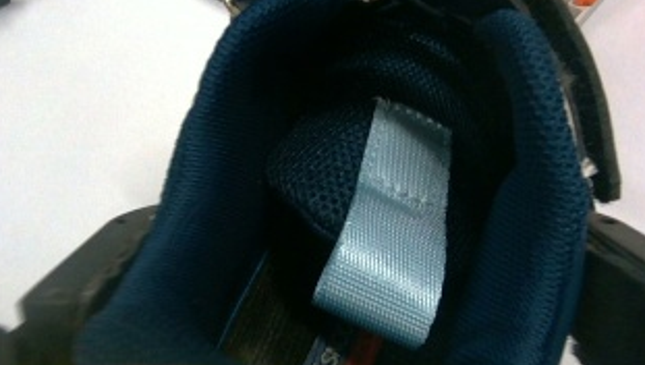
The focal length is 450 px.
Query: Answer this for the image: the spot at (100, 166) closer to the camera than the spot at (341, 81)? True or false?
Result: False.
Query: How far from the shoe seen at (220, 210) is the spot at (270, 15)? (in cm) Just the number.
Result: 3.3
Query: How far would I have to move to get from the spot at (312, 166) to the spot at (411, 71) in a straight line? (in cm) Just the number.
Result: 2.6
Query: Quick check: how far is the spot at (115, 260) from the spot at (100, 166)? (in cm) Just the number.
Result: 12.8
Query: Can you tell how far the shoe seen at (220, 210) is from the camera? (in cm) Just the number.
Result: 7.3
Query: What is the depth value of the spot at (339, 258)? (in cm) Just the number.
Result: 7.3
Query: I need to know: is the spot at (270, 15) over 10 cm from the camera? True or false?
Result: False.
